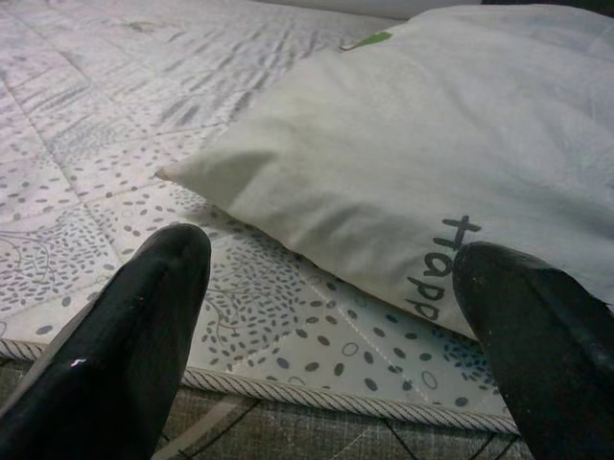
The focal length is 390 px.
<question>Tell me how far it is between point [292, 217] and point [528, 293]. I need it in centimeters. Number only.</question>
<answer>19.5</answer>
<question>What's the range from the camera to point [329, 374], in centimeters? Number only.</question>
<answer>23.1</answer>
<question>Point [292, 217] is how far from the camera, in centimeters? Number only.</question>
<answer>26.0</answer>
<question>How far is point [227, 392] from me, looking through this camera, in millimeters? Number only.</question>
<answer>214</answer>
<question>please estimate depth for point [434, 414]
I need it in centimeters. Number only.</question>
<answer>21.7</answer>
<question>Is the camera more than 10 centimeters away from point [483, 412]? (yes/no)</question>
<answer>Yes.</answer>
